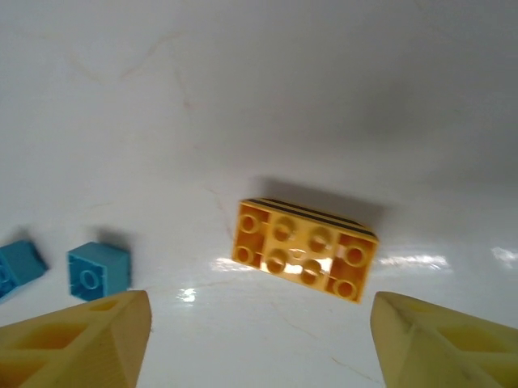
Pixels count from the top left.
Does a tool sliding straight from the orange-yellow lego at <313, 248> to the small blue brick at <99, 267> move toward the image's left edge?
yes
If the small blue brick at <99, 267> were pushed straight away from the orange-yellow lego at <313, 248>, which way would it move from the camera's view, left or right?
left
